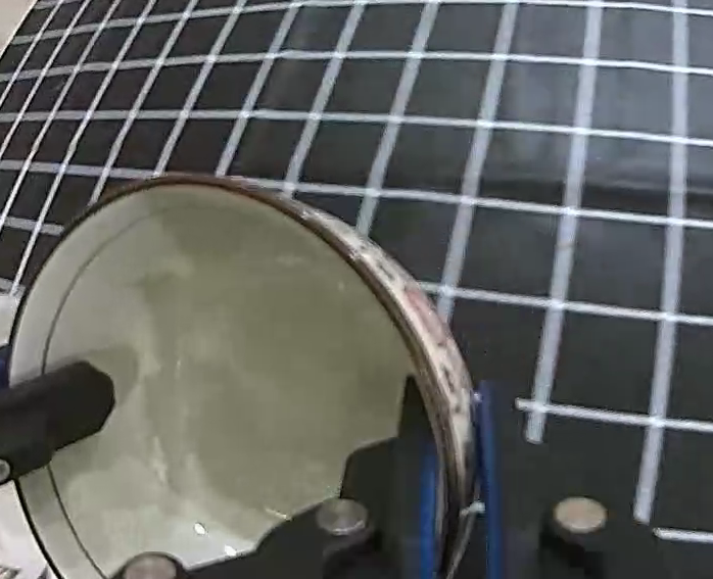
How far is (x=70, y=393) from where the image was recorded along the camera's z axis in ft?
0.445

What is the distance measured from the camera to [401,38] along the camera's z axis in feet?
1.167

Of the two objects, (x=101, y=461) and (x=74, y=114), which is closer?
(x=101, y=461)

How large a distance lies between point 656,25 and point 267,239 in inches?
11.11

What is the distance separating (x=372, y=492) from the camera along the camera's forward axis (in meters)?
0.091

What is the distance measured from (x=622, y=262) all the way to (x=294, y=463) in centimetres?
18.4

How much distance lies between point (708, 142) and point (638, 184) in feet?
0.147

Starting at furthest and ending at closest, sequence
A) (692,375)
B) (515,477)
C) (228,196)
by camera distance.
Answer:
(692,375), (228,196), (515,477)

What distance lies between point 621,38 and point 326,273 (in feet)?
0.865

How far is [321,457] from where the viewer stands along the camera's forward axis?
150 millimetres

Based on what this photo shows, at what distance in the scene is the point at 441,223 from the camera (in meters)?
0.302

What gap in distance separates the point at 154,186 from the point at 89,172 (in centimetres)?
33.0

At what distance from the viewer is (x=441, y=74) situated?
335 mm

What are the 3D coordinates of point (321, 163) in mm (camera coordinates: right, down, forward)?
(-20, -69, 340)

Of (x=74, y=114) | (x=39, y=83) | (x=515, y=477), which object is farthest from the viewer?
(x=39, y=83)

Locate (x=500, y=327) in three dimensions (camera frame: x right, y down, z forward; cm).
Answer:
(6.4, 1.7, 27.4)

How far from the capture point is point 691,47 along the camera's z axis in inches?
11.32

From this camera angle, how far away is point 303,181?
13.39 inches

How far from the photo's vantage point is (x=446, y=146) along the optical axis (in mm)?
317

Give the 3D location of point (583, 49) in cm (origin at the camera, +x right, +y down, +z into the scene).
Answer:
(12.3, -13.2, 31.0)

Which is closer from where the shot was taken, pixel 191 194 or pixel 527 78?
pixel 191 194

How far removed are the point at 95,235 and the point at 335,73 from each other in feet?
0.858

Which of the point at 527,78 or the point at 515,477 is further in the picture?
the point at 527,78
